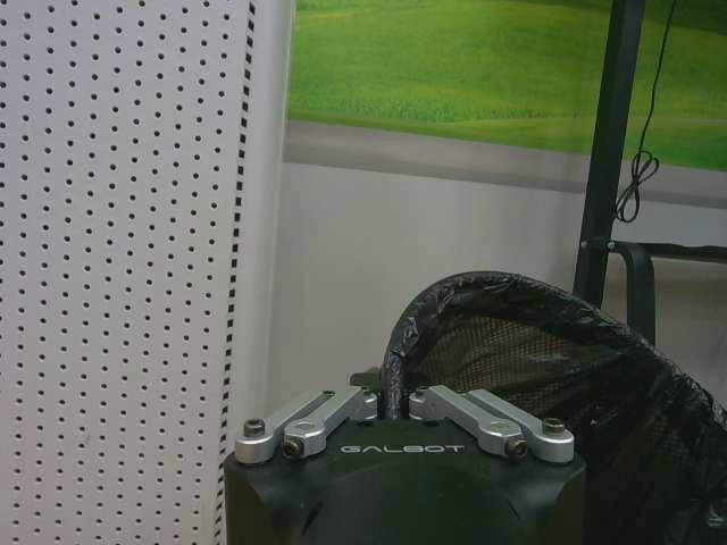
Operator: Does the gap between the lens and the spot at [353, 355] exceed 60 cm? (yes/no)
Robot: Yes.
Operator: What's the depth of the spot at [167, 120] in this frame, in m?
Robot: I'd say 0.374 m.
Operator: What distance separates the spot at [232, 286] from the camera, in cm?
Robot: Somewhere near 40.0 cm.
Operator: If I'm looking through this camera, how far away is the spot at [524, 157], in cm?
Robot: The depth is 96.0 cm.
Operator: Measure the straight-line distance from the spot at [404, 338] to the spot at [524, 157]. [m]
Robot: 0.868 m or so.
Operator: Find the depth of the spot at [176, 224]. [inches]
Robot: 15.1 in or so.
